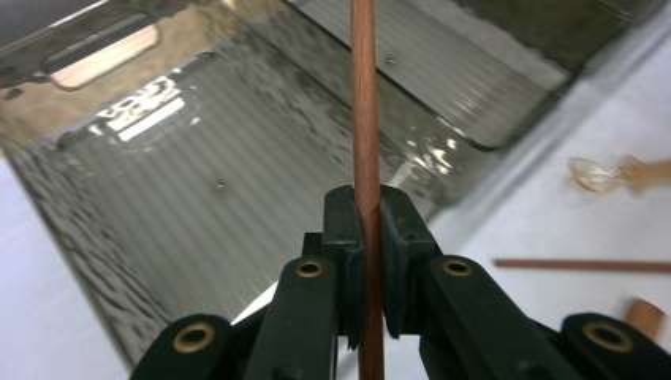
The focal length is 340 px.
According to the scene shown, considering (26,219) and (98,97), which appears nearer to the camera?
(26,219)

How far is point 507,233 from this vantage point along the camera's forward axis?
0.765ft

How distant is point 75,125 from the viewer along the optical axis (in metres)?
0.281

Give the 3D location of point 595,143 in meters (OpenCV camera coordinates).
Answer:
(0.202, -0.037, 0.265)

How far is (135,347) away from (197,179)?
0.132 meters

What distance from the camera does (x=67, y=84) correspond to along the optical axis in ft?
0.873

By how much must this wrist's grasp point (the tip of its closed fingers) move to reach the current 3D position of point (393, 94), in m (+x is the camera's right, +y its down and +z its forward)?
(0.024, -0.064, 0.088)

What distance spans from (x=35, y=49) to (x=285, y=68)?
19.0 cm

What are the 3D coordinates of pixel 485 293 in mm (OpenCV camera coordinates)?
(27, 19, 62)

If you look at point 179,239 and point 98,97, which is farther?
point 98,97

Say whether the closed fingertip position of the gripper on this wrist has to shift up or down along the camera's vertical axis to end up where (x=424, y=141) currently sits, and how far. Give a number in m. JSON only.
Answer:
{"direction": "up", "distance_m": 0.037}

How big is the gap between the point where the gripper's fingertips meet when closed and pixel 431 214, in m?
0.140

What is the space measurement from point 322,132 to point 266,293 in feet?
0.369

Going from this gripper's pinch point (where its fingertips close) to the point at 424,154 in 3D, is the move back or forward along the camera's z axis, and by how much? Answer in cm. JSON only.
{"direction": "forward", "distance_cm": 10.0}

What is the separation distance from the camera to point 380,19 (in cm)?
33.2

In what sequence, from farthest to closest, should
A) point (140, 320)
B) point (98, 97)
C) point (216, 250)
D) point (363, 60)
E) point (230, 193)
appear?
1. point (98, 97)
2. point (230, 193)
3. point (216, 250)
4. point (140, 320)
5. point (363, 60)

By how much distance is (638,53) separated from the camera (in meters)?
0.307

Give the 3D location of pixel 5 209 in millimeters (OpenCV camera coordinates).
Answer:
(-237, 14, 245)

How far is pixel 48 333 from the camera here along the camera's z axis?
20.7 cm

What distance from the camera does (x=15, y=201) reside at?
0.248 meters

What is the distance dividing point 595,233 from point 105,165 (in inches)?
14.14

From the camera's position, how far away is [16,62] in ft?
0.799

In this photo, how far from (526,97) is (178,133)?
289 mm

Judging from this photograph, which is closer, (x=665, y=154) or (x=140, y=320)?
(x=140, y=320)

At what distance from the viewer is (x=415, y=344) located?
20.3 centimetres

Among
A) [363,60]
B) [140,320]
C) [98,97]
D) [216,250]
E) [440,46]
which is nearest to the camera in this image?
[363,60]

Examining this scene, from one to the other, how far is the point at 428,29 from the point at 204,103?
8.52 inches
